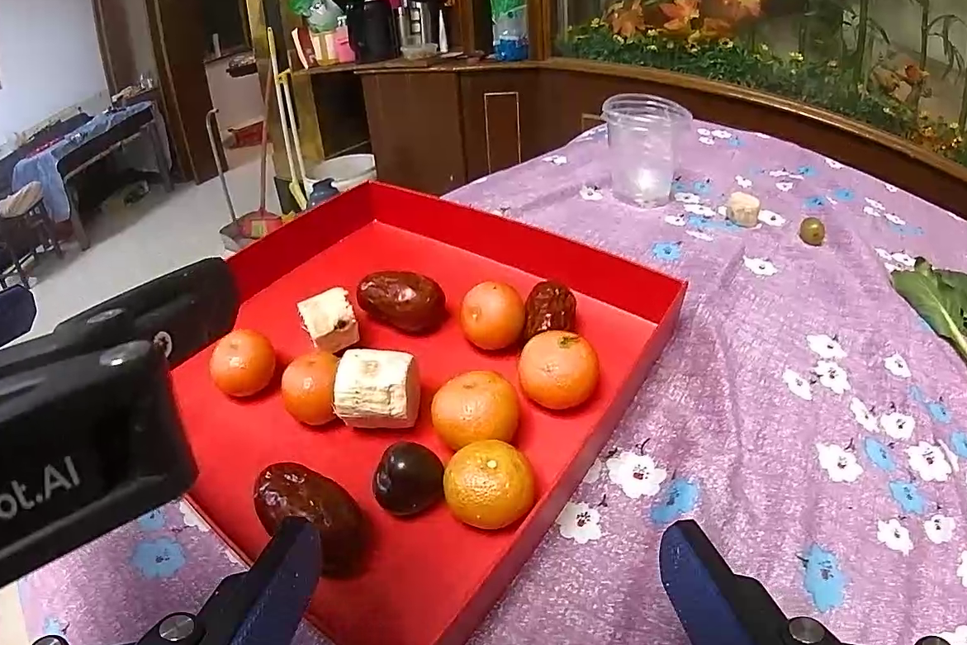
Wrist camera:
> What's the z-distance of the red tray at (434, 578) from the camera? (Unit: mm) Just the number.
172
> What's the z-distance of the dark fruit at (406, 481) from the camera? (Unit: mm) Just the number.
181
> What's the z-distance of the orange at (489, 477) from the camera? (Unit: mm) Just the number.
173
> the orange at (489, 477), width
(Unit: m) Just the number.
0.032
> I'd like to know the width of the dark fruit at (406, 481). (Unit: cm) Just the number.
2.6
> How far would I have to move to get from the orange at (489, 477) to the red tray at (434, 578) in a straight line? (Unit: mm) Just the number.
42
